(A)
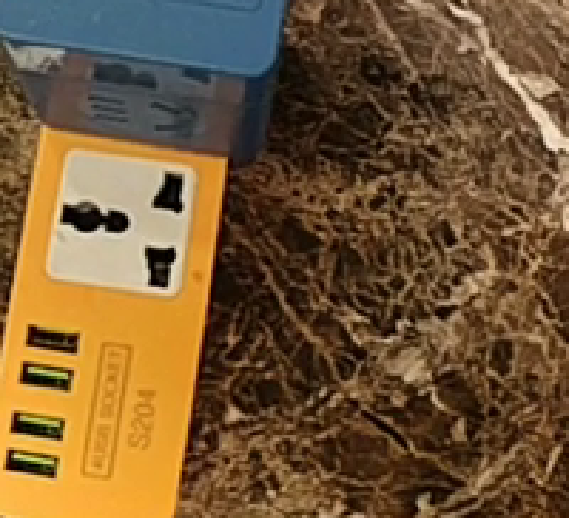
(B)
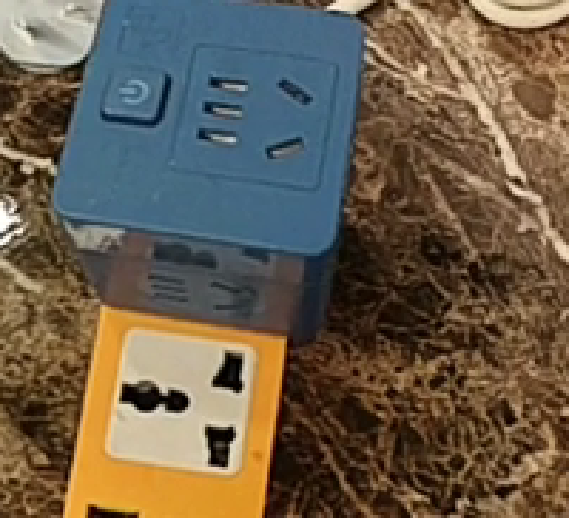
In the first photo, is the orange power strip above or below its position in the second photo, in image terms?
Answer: Above
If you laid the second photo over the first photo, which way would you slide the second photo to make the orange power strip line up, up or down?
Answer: Up
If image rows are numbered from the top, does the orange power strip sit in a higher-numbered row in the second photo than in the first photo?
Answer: Yes
